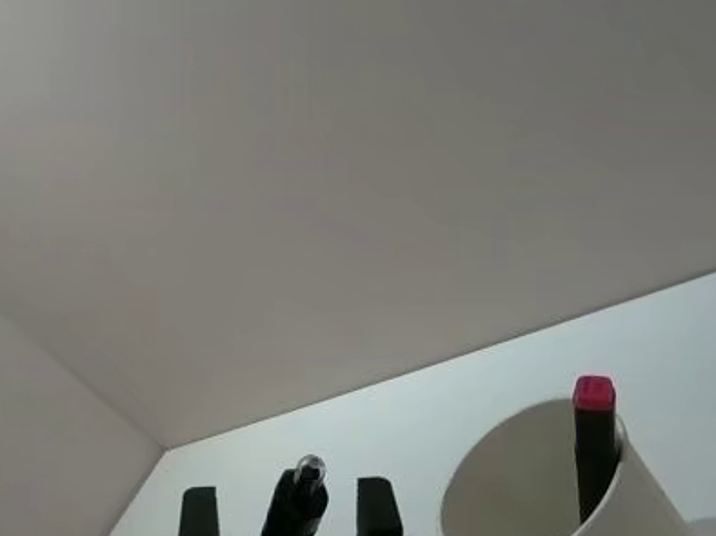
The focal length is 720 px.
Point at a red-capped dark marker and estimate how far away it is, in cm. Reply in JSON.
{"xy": [589, 446], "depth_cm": 25.2}
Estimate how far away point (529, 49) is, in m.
0.416
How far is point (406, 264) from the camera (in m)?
0.575
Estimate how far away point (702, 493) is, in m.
0.356
